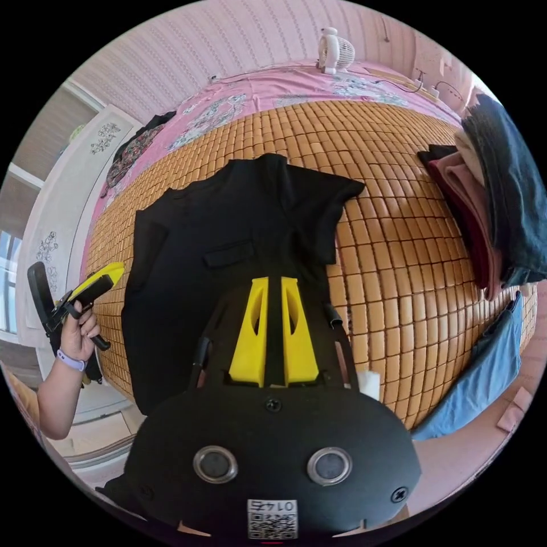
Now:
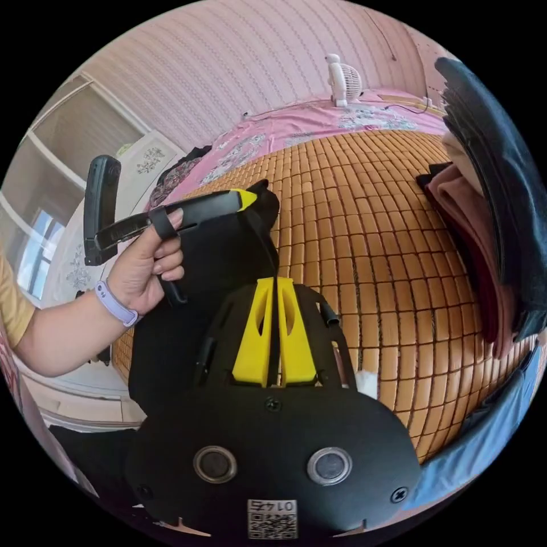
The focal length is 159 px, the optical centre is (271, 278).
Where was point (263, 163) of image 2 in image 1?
[254, 121]
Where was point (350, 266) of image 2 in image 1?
[378, 227]
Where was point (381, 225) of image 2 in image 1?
[394, 191]
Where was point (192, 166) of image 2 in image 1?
[155, 134]
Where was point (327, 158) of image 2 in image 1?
[330, 121]
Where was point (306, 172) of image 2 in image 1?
[312, 133]
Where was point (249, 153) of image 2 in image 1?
[231, 112]
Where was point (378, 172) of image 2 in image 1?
[383, 142]
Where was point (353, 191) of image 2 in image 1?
[365, 156]
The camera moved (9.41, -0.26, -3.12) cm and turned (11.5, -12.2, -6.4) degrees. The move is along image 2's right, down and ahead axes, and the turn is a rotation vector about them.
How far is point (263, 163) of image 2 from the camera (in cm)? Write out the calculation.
Match in image 1: (254, 121)
Lens distortion: too large to triangulate
Depth by eye ≈ 41.2 cm
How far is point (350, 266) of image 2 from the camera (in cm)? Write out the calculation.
Match in image 1: (378, 227)
Lens distortion: too large to triangulate
Depth by eye ≈ 19.7 cm
